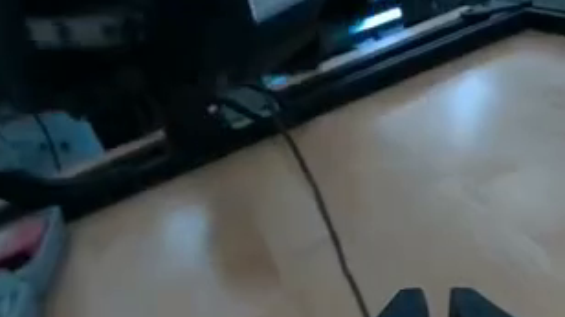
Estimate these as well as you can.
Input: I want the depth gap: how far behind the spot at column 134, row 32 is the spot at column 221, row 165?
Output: The spot at column 221, row 165 sits 31.6 cm further back.
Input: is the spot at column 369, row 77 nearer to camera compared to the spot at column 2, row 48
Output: no
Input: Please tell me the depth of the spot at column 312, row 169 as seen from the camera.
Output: The spot at column 312, row 169 sits about 50.5 cm away.
